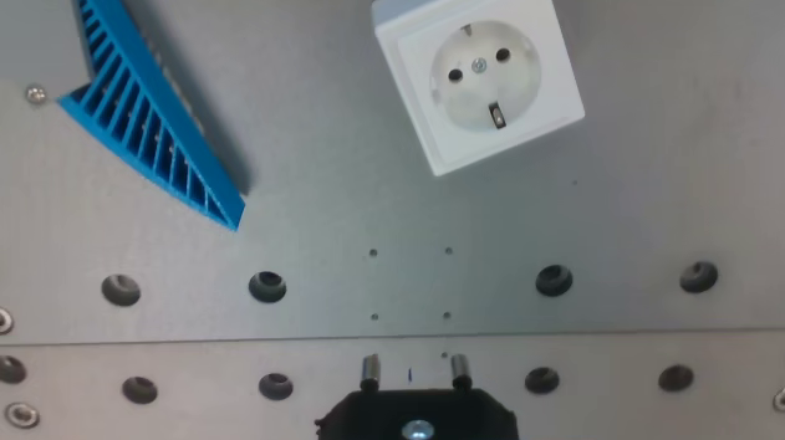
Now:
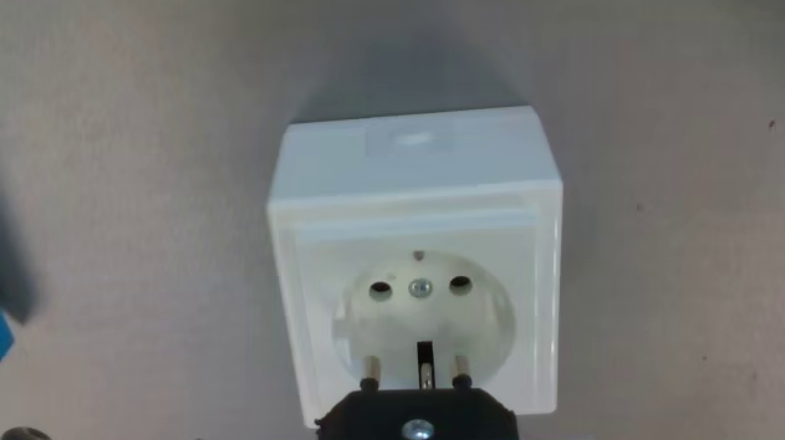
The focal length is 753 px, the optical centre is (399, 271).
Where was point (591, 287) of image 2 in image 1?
[600, 54]
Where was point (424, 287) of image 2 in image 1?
[481, 64]
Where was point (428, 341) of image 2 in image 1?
[494, 101]
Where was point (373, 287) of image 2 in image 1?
[451, 76]
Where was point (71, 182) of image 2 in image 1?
[254, 85]
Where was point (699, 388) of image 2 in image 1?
[702, 107]
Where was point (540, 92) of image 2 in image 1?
out of view
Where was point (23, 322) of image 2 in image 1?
[246, 193]
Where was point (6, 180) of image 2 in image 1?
[217, 97]
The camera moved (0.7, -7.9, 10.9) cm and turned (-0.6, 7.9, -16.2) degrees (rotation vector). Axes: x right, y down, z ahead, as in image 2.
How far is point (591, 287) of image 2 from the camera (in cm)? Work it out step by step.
Same point in image 1: (600, 54)
Lens distortion: small
With the camera's turn undone = (600, 54) rotated by (0.6, -7.9, 16.2) degrees = (545, 101)
Disparity in y = 101 - 287 = -186 px
Pixels from centre = 101 - 271 = -170 px
Depth = (focal length * move down - pixels from centre * move ahead) / disparity = (753 * (-7.9) - (-170) * 10.9) / (-186) = (-5948.7 - (-1853)) / (-186) = -4095.7 / (-186) = 22.0 cm
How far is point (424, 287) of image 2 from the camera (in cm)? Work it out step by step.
Same point in image 1: (481, 64)
Lens distortion: small
With the camera's turn undone = (481, 64) rotated by (0.6, -7.9, 16.2) degrees = (433, 74)
Disparity in y = 74 - 287 = -213 px
Pixels from centre = 74 - 271 = -197 px
Depth = (focal length * move down - pixels from centre * move ahead) / disparity = (753 * (-7.9) - (-197) * 10.9) / (-213) = (-5948.7 - (-2147.3)) / (-213) = -3801.4 / (-213) = 17.8 cm
